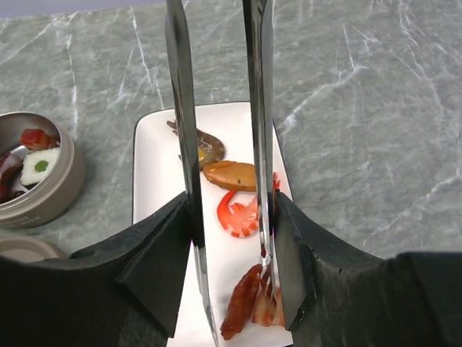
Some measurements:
Mirror this picture across its horizontal midline: is the lid located at (25,249) now right or left of centre?
Left.

Which way should the gripper move sideways to bump into the lid located at (25,249), left or right, from the camera's view?
Left.

